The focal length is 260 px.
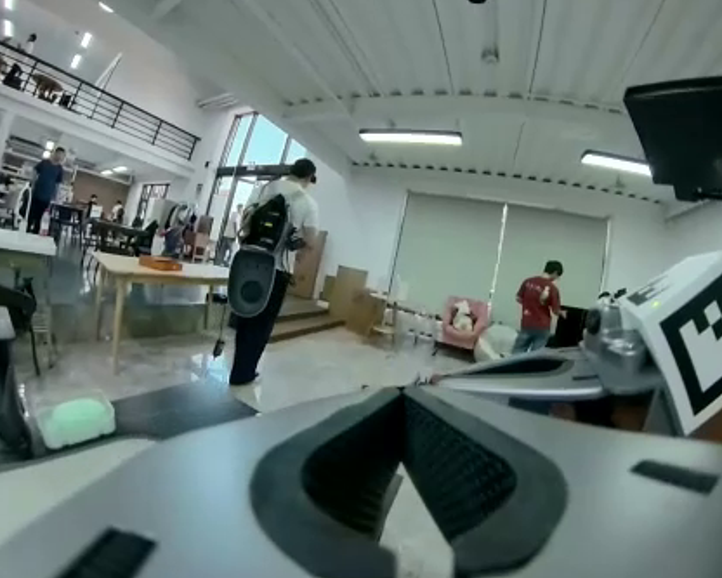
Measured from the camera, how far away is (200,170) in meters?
4.040

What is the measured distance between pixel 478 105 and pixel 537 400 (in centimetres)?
240.8

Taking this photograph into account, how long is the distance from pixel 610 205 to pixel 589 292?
124.6 centimetres

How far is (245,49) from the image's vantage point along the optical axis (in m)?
1.635

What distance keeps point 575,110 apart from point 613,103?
0.320 m

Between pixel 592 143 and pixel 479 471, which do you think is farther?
pixel 592 143

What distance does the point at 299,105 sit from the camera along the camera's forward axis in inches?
95.41

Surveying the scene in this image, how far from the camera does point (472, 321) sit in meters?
3.094

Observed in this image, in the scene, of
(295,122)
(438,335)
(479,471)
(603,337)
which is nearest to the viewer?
(479,471)

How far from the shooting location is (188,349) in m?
1.998

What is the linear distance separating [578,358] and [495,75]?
7.339 ft

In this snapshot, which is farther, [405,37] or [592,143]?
[592,143]

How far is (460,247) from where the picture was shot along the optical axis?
3.383 meters

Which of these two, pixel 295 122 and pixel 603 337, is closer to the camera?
pixel 603 337

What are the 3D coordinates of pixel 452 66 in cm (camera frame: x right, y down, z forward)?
(63.8, -166.4, 146.7)

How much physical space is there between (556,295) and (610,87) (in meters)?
1.942

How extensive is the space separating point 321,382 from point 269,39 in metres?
2.754

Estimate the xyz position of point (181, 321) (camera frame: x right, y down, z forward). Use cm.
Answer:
(-166.4, 32.7, 223.3)

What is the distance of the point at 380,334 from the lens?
3.438 m

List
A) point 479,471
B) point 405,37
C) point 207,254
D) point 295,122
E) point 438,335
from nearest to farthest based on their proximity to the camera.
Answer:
point 479,471 → point 405,37 → point 295,122 → point 438,335 → point 207,254

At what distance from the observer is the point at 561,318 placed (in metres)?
2.453

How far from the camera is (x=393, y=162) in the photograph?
3485mm

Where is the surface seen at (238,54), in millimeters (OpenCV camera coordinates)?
(-1163, -2014, 1709)
